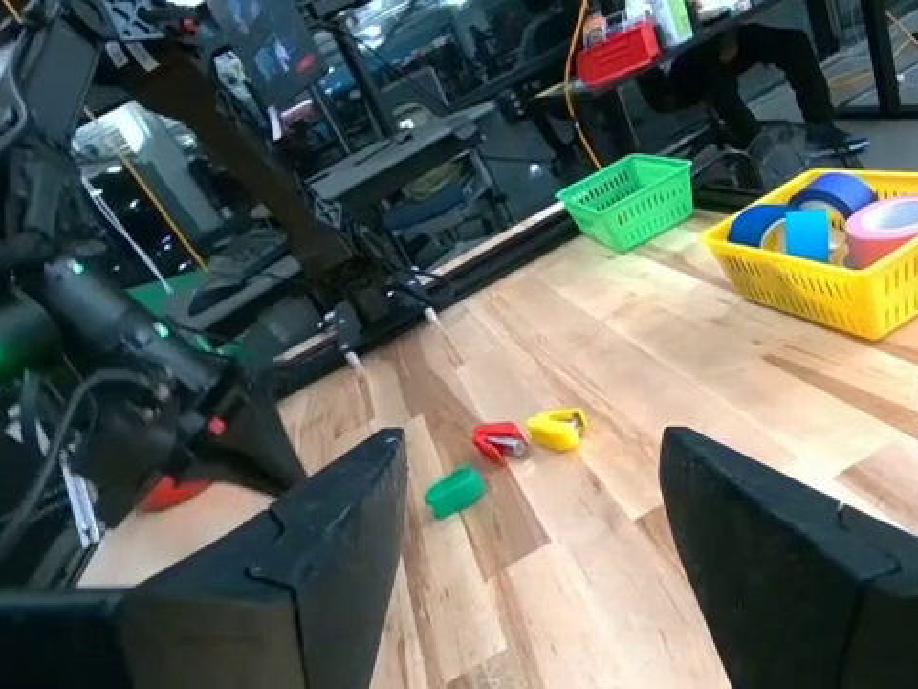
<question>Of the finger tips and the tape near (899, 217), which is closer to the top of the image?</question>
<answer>the tape near (899, 217)</answer>
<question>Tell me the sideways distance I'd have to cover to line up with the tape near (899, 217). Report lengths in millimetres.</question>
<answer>243 mm to the right</answer>
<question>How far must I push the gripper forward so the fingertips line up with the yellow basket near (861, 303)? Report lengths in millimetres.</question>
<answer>242 mm</answer>
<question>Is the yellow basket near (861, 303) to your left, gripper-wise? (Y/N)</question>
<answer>N</answer>
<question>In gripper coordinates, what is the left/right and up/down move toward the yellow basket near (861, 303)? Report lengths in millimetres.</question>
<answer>204 mm to the right, 46 mm down</answer>
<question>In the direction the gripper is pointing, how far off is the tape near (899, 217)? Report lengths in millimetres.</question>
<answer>284 mm</answer>
